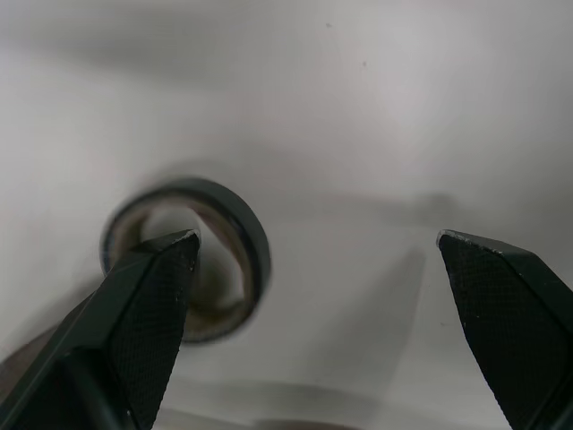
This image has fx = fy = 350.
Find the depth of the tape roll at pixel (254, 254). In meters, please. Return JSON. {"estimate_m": 0.104}
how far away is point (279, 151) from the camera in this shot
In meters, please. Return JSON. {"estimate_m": 0.105}
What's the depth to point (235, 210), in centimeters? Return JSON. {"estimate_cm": 10.3}
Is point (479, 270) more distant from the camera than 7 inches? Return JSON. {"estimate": false}
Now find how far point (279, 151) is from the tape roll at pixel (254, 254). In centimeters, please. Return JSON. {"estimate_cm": 3.1}
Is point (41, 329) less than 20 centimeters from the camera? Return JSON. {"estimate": true}
